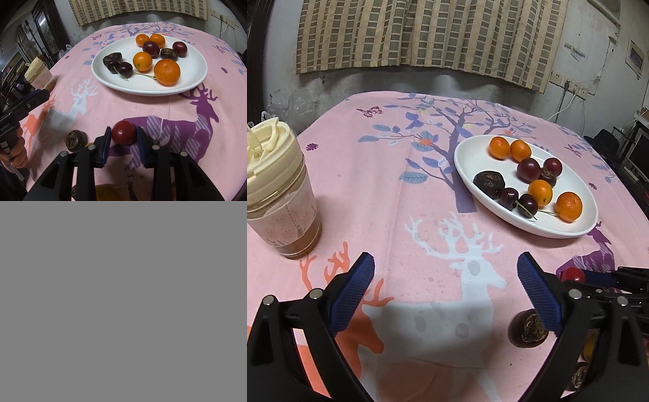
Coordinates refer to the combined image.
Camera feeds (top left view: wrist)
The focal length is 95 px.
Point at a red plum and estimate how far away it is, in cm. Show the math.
Position in the image: (124, 134)
Edge pixels: (124, 119), (124, 145)
Span in the image = 145 − 119 = 26 px
Physical span ≈ 3.2 cm
Depth = focal length × physical span ÷ span in the image = 95 × 3.2 ÷ 26 = 11.7 cm
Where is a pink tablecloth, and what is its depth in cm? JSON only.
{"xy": [154, 106], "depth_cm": 13.6}
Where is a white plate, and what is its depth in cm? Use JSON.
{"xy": [194, 77], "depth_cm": 13.0}
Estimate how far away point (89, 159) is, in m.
0.062
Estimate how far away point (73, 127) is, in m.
0.155
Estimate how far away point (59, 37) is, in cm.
90.4
